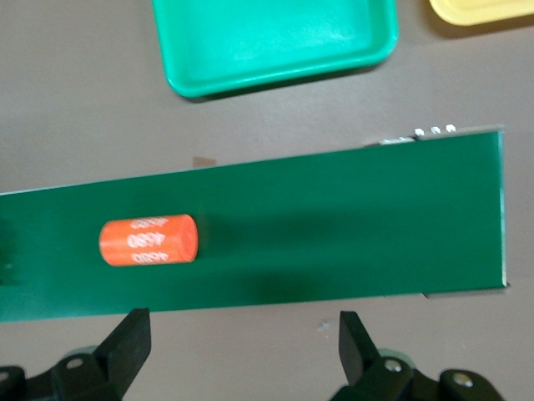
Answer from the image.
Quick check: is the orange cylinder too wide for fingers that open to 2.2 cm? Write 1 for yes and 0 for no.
1
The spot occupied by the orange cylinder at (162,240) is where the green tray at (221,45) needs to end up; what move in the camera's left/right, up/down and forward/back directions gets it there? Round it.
4 cm to the left, 21 cm down and 8 cm back
